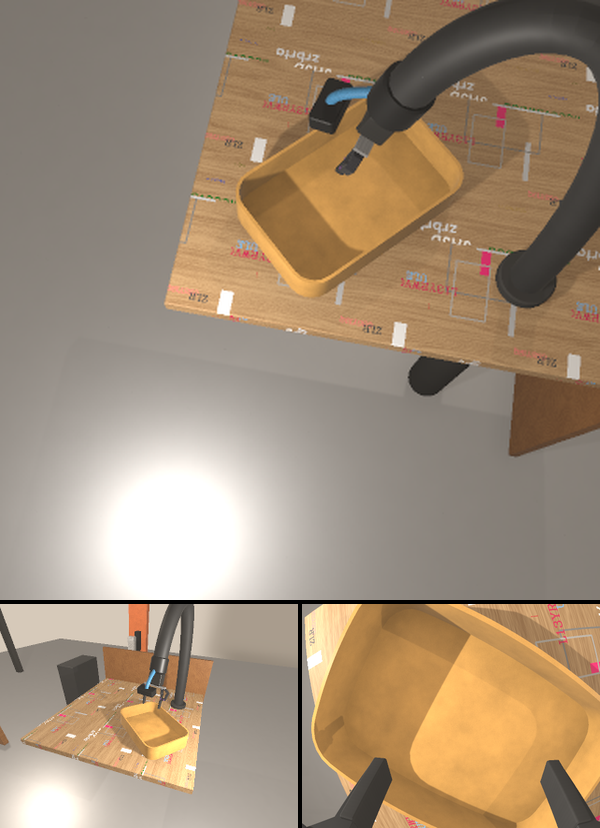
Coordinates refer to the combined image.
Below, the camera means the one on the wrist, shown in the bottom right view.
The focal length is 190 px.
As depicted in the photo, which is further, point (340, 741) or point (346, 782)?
point (346, 782)

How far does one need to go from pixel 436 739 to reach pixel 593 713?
198 mm

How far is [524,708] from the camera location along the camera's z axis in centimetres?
20.9

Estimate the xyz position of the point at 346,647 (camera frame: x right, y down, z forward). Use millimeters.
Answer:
(-111, -71, 167)

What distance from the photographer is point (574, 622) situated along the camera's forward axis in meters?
0.186

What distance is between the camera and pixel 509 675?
0.671 ft

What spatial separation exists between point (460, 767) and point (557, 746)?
0.422 feet

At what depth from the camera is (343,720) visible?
232 millimetres

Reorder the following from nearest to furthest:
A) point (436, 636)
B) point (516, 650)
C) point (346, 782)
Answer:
point (516, 650) → point (436, 636) → point (346, 782)

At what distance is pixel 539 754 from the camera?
0.707 ft

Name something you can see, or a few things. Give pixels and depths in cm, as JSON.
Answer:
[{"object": "bin", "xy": [458, 716], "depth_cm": 21.8}]

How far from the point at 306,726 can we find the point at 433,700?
1.327m

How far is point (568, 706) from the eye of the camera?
0.664 ft

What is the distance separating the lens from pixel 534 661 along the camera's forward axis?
163 millimetres

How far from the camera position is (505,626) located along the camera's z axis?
0.651ft

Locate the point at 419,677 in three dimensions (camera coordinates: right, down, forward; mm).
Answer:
(-38, -45, 215)
